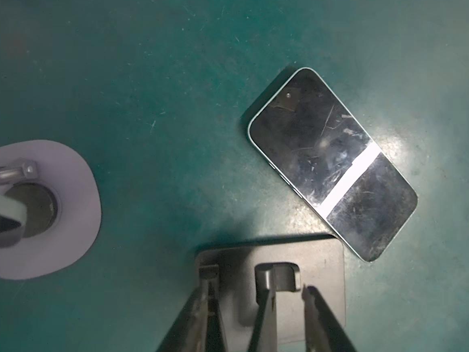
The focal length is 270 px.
For a person standing where the camera is and facing the same way, which hand, left or right, is farther from the black phone stand at x=327, y=270?
=> left
To slide the dark phone away from the centre of the photo, which side of it should I push, right or left?
=> left
